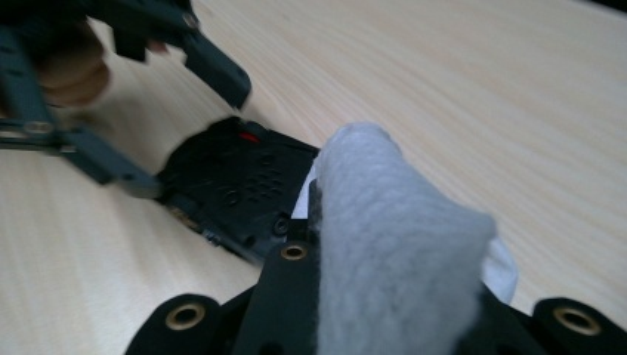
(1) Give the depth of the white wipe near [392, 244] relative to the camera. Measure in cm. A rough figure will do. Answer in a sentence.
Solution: From the lens, the white wipe near [392, 244] is about 6 centimetres away.
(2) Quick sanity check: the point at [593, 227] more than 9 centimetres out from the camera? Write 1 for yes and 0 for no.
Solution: 1
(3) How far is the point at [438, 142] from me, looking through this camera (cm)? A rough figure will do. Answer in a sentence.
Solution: The point at [438, 142] lies at roughly 21 centimetres from the camera.
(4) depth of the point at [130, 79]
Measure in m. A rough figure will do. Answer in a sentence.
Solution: The estimated depth of the point at [130, 79] from the camera is 0.27 metres.
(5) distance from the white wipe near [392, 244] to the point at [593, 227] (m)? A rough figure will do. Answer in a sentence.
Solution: Going straight from the white wipe near [392, 244] to the point at [593, 227] covers 0.18 metres.
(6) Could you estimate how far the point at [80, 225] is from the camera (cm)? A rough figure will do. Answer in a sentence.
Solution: The point at [80, 225] has a depth from the camera of 18 centimetres.
